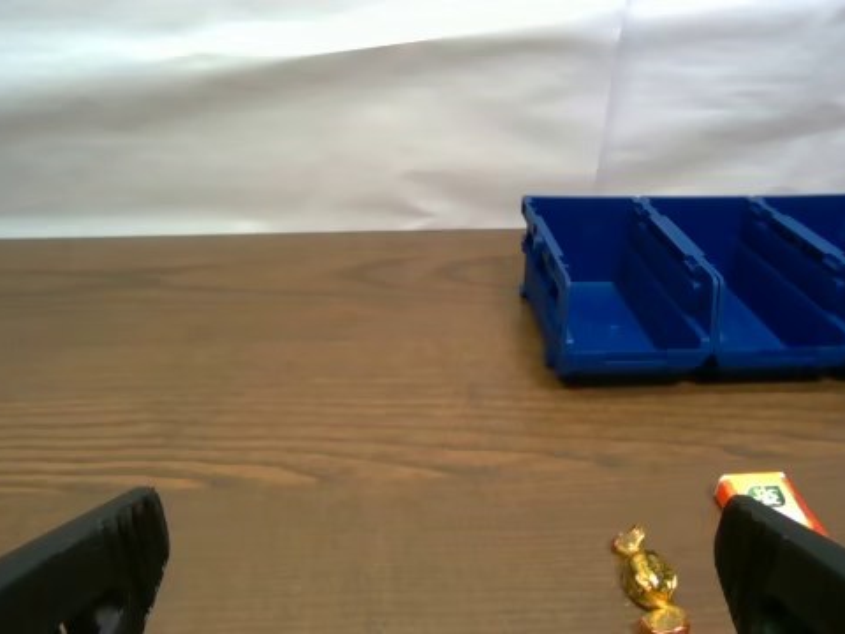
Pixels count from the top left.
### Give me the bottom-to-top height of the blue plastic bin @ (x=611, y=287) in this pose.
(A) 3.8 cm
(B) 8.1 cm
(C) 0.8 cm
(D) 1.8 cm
B

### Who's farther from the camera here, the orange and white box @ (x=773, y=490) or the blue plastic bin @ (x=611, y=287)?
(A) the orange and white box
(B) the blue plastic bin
B

